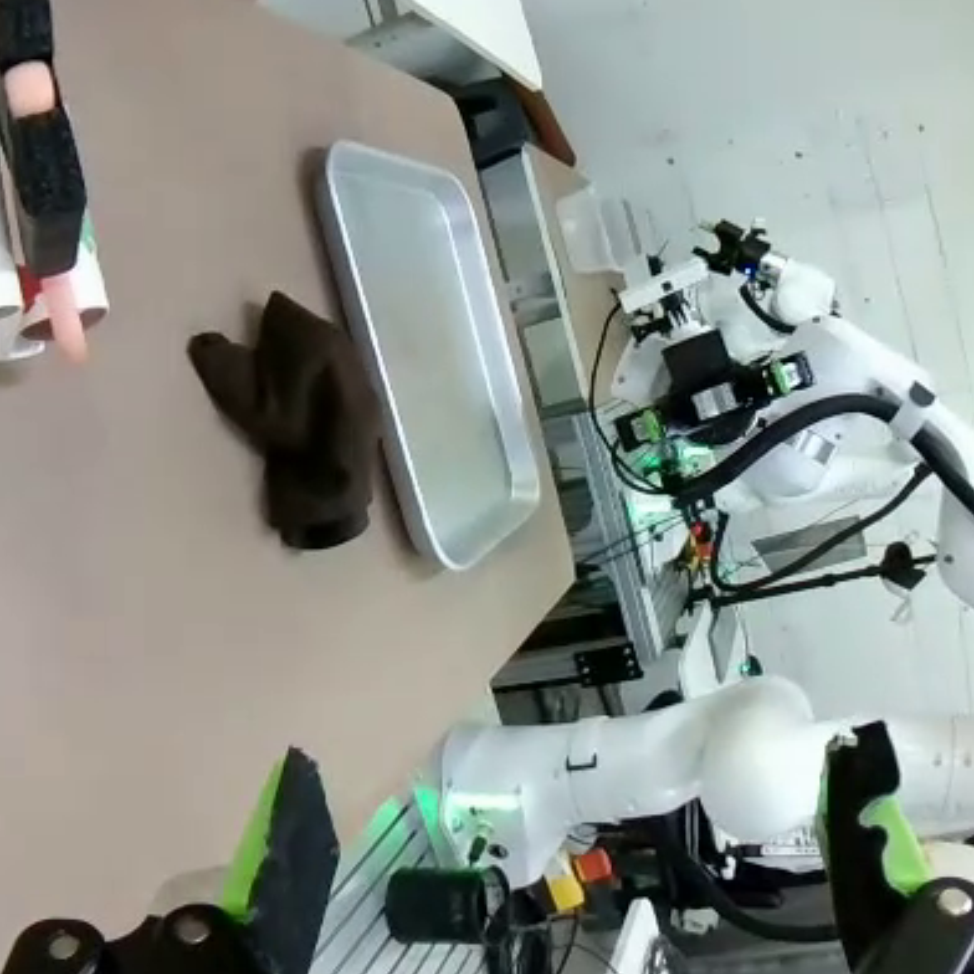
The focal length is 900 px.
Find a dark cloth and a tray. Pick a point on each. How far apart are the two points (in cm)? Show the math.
Dark cloth: at (299, 396), depth ≈ 53.9 cm
Tray: at (406, 244), depth ≈ 81.8 cm
Offset in the image plane ≈ 16.8 cm
Depth offset = 81.8 − 53.9 = 27.9 cm
Distance = √(offset in the image plane² + depth offset²) = √(16.8² + 27.9²) = 32.6 cm
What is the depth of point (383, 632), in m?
0.648
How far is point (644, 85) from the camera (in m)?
3.611
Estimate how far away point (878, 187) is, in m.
3.328
